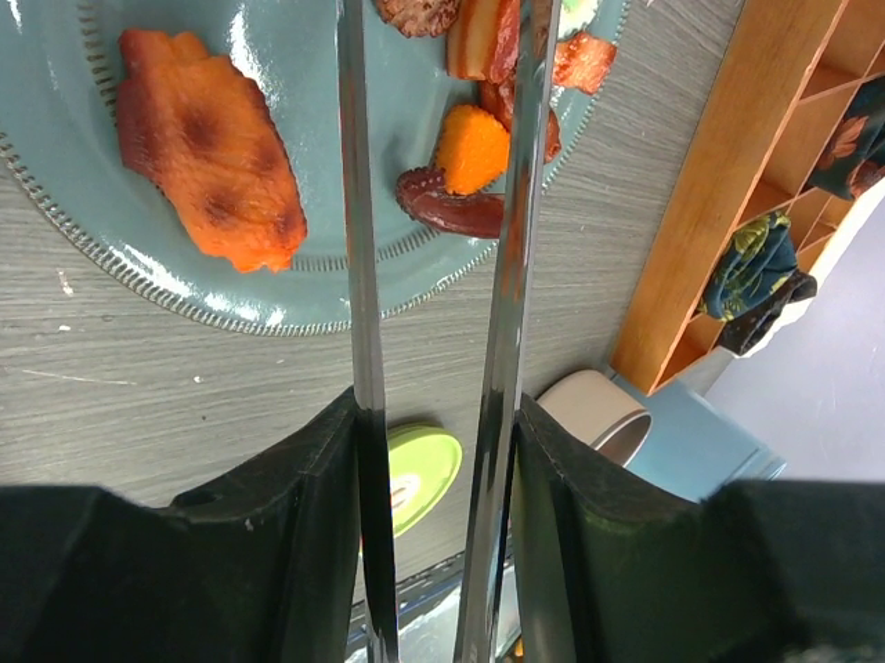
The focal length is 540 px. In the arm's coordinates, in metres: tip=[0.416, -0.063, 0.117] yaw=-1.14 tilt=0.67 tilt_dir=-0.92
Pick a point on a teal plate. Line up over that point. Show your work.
Teal plate: pixel (60, 55)
Going straight down, the gripper lands at: (293, 253)
Error right in the image: about -0.047 m
Error up in the image: about 0.077 m
Image right, in the arm's axes = (cos(yaw), sin(yaw)) = (cos(-1.14), sin(-1.14)) = (0.418, -0.909)
Image up, in the arm's axes = (-sin(yaw), cos(yaw)) = (0.909, 0.418)
Move = error right * image right + error up * image up = -0.047 * (0.418, -0.909) + 0.077 * (0.909, 0.418) = (0.050, 0.075) m
Goal = tip + move = (0.416, -0.063) + (0.050, 0.075) = (0.466, 0.012) m
Length of the move = sqrt(0.050^2 + 0.075^2) = 0.090 m
Lined up before the move (within 0.02 m)? 0.090 >= 0.02, so no
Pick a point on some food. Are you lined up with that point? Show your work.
Food: pixel (195, 125)
Going straight down, the gripper lands at: (293, 253)
Error right in the image: about -0.024 m
Error up in the image: about 0.058 m
Image right, in the arm's axes = (cos(yaw), sin(yaw)) = (cos(-1.14), sin(-1.14)) = (0.418, -0.909)
Image up, in the arm's axes = (-sin(yaw), cos(yaw)) = (0.909, 0.418)
Move = error right * image right + error up * image up = -0.024 * (0.418, -0.909) + 0.058 * (0.909, 0.418) = (0.043, 0.046) m
Goal = tip + move = (0.416, -0.063) + (0.043, 0.046) = (0.459, -0.017) m
Length of the move = sqrt(0.043^2 + 0.046^2) = 0.063 m
Lined up (within 0.02 m)? 0.063 >= 0.02, so no
